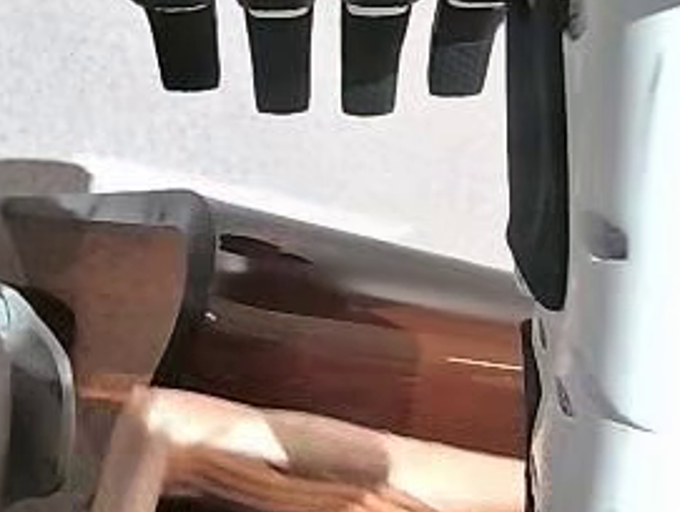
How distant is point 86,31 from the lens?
1.793 feet

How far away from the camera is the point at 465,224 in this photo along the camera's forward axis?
71.8 cm

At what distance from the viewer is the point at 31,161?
0.518m

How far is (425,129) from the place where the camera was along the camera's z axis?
27.76 inches

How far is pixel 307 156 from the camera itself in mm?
638

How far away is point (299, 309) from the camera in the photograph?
0.197 metres

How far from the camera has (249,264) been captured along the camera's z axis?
192mm
